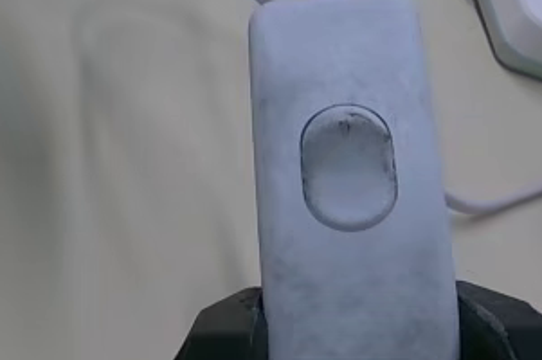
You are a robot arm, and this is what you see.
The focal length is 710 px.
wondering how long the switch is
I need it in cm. The overall length of the switch works out to 1.6 cm.
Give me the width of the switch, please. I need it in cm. Measured across, the switch comes to 1.2 cm.
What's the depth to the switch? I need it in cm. The depth of the switch is 8.9 cm.
